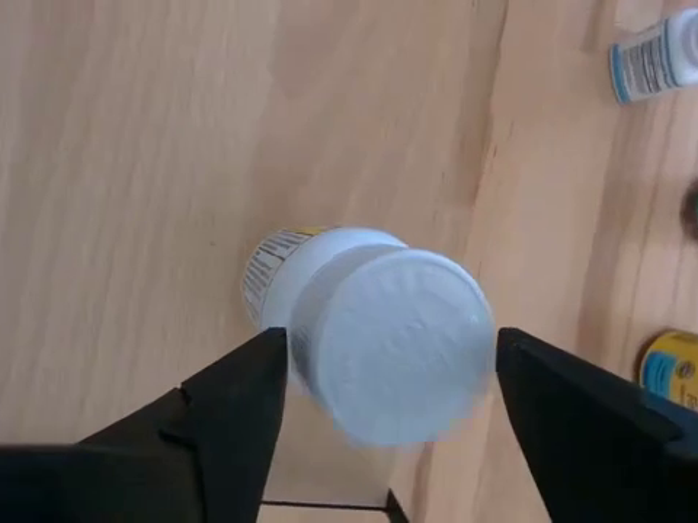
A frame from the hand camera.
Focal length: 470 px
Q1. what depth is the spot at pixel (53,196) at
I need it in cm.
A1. Looks like 17.3 cm.

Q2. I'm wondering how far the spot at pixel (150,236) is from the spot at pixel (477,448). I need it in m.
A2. About 0.316 m apart.

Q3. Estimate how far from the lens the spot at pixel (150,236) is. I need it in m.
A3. I'd estimate 0.181 m.

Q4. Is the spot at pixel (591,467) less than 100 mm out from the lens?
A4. yes

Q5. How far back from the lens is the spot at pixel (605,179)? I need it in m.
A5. Approximately 0.385 m.

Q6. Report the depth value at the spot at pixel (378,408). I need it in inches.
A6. Roughly 3.7 in.

